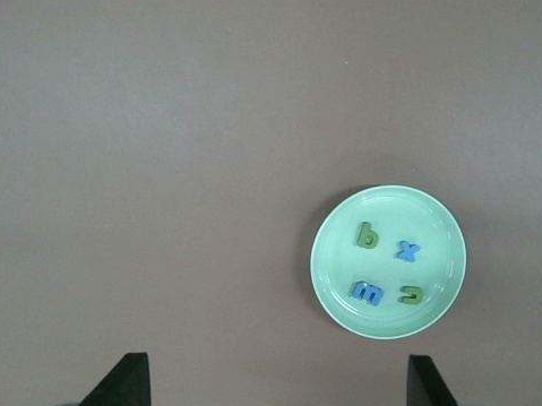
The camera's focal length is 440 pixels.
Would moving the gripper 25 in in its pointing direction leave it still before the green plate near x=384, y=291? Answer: no
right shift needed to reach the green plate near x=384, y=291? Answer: yes
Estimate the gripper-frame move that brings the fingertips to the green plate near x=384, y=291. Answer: 4.5 in to the right, then 3.0 in down, then 16.2 in forward
